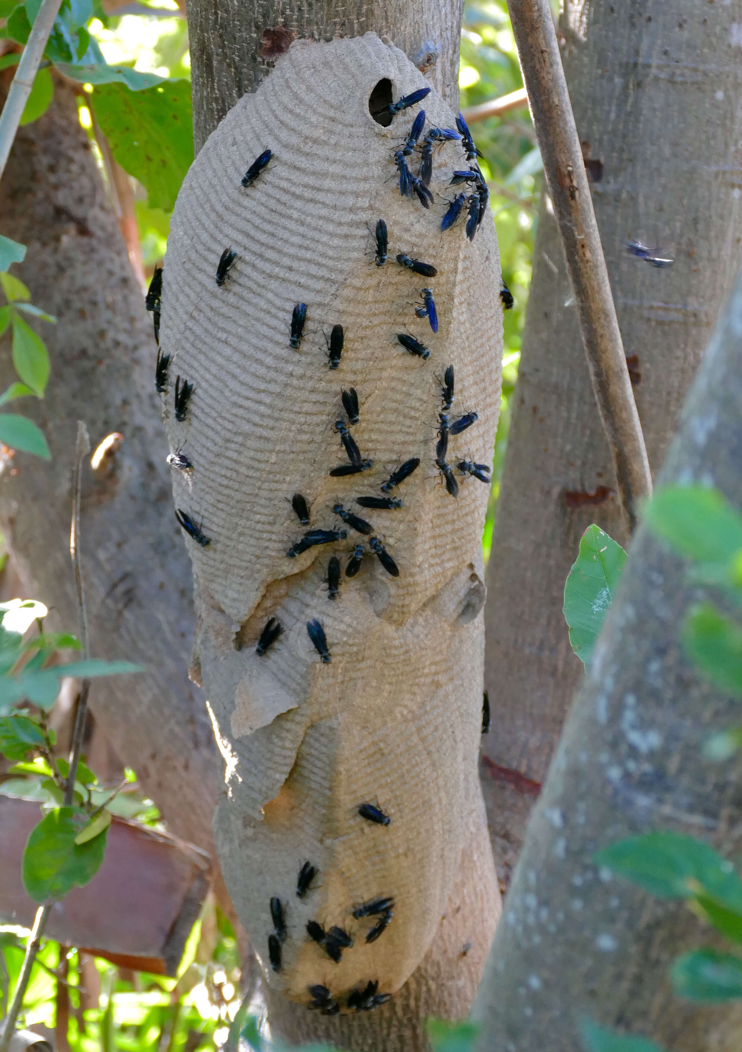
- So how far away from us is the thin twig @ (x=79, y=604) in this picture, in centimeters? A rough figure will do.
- approximately 85 cm
